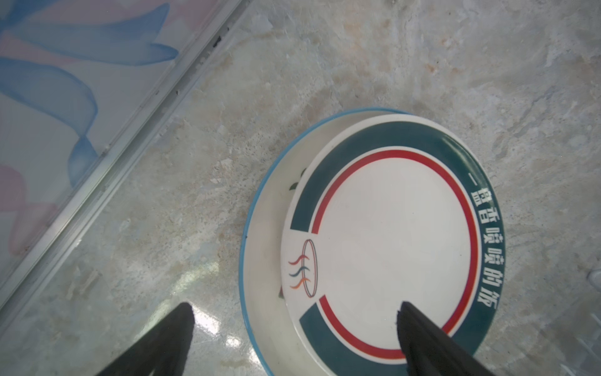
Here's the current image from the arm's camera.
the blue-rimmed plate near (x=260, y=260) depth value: 13.5 cm
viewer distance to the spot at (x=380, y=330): 15.9 cm
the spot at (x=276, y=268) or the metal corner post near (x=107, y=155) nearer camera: The spot at (x=276, y=268)
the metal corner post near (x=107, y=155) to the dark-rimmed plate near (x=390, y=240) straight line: 23.4 cm
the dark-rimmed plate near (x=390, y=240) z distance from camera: 16.8 cm
